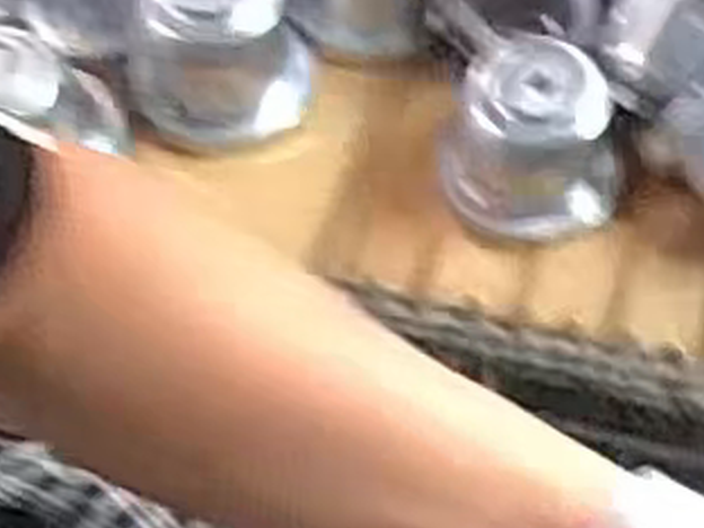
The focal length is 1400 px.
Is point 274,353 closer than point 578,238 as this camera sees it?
Yes

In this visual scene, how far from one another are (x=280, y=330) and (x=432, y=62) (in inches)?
14.77

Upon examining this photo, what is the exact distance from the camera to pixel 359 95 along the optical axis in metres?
0.760

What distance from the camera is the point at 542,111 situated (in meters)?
0.661

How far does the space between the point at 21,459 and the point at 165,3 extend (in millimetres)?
255

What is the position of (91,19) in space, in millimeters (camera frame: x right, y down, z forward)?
(-141, -132, 779)

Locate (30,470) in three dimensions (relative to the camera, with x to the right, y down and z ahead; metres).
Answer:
(-0.125, 0.081, 0.553)

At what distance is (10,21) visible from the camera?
770 mm

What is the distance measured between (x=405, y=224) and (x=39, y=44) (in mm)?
218

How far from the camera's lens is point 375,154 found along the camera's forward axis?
742 mm

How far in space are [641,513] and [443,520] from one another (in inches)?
2.25

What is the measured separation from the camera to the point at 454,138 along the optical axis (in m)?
0.731

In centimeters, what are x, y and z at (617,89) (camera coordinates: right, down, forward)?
(13.5, -8.9, 70.8)

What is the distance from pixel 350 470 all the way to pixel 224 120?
1.166 feet

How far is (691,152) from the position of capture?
676mm

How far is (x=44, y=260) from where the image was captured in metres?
0.424

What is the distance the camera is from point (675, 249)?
0.699m

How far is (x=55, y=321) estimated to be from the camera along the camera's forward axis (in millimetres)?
425

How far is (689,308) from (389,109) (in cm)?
19.2

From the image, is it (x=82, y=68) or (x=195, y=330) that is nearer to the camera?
(x=195, y=330)

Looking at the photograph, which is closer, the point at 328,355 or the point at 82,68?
the point at 328,355
